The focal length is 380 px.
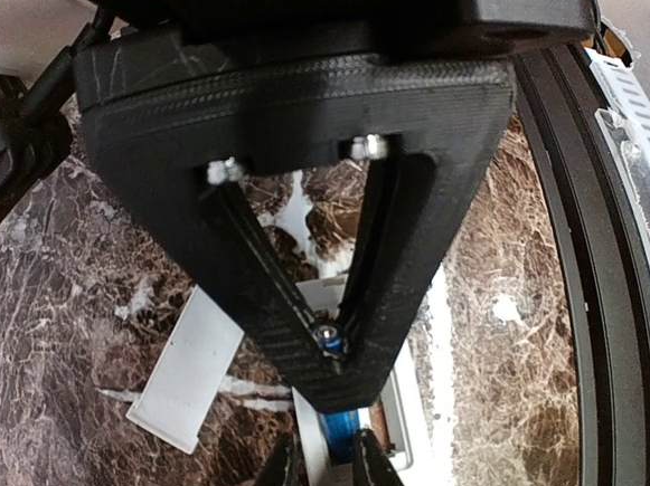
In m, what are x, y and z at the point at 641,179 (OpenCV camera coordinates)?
(0.174, -0.035, 0.159)

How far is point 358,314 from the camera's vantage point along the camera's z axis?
80 millimetres

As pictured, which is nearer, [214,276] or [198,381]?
[214,276]

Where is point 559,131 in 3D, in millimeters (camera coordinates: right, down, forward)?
(126, -60, 173)

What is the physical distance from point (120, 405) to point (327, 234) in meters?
0.100

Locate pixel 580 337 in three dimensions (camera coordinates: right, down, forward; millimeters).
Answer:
(103, 38, 129)

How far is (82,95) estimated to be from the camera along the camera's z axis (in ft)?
0.139

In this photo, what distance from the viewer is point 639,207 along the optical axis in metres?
0.150

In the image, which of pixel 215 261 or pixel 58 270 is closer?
pixel 215 261

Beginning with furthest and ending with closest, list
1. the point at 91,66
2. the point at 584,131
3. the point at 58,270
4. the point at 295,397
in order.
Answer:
the point at 584,131 > the point at 58,270 > the point at 295,397 > the point at 91,66

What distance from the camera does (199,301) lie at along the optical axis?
0.429ft

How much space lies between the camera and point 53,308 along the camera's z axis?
0.128 m

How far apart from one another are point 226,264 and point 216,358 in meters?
0.074

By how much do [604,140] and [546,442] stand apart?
0.543ft

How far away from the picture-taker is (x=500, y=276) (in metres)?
0.139

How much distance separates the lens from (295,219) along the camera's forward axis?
0.147 m

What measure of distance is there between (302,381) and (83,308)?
10.2 cm

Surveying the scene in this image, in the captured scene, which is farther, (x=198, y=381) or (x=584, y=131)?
(x=584, y=131)

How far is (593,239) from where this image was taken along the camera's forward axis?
5.78 inches

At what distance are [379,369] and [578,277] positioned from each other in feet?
0.373

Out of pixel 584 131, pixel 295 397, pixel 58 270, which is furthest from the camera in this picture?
pixel 584 131

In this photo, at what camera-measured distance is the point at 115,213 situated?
0.480 ft

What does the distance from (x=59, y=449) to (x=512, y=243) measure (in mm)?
197
